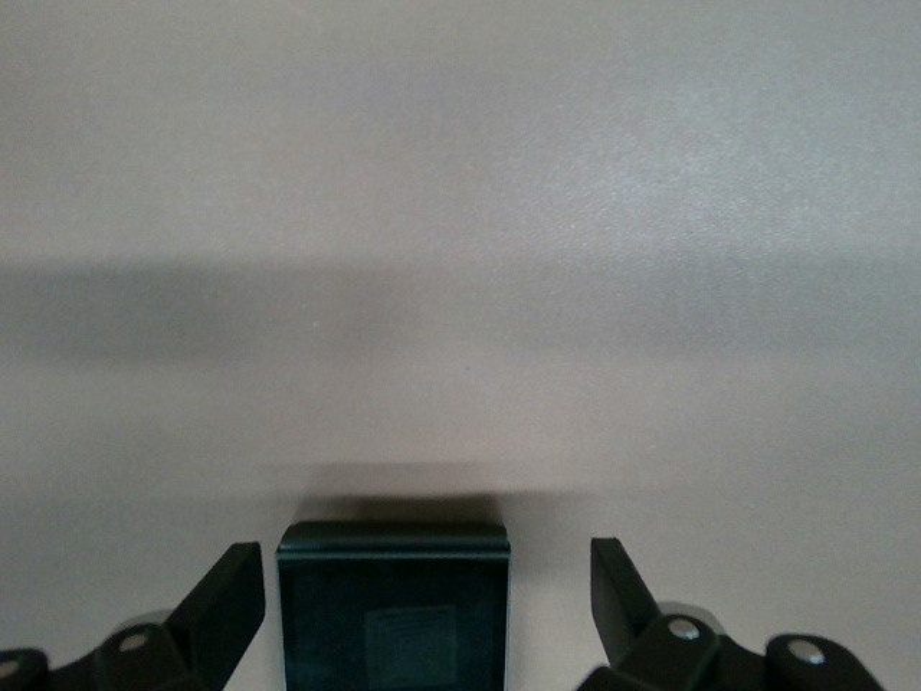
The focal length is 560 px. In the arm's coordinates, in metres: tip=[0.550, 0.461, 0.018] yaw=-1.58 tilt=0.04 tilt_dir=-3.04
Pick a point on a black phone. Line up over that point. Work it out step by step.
Black phone: pixel (396, 611)
Spot straight below the gripper: (427, 546)
Gap right in the picture ≈ -0.011 m
Gap up in the picture ≈ -0.022 m
Picture right, in the arm's axes = (cos(yaw), sin(yaw)) = (cos(-1.58), sin(-1.58)) = (-0.009, -1.000)
Picture up, in the arm's axes = (-sin(yaw), cos(yaw)) = (1.000, -0.009)
Move = gap right × picture right + gap up × picture up = -0.011 × (-0.009, -1.000) + (-0.022) × (1.000, -0.009) = (-0.022, 0.011) m
Goal = tip + move = (0.550, 0.461) + (-0.022, 0.011) = (0.528, 0.472) m
Distance to move = √((-0.022)² + 0.011²) = 0.025 m
Lined up before moving (within 0.02 m)? 0.025 ≥ 0.02, so no
